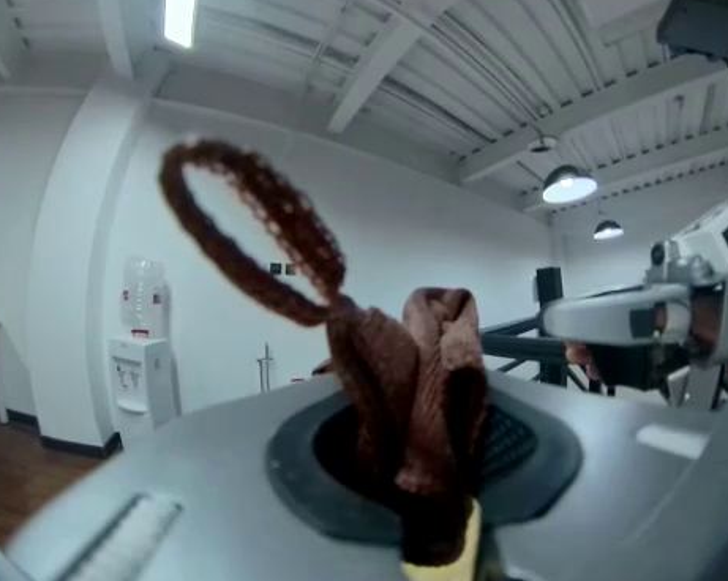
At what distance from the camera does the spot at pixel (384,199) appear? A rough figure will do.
~2.2 m.

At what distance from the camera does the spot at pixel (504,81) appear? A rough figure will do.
~1.3 m.

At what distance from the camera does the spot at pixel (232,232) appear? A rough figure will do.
~1.6 m.

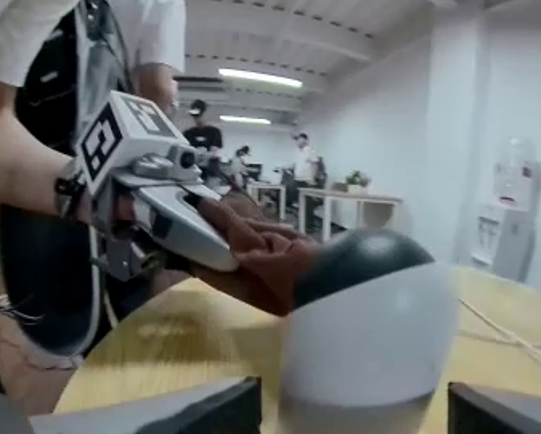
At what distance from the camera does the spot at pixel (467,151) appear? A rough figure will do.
~1.4 m.

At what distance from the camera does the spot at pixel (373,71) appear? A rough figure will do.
~3.0 m.

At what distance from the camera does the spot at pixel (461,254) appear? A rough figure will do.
~1.5 m.

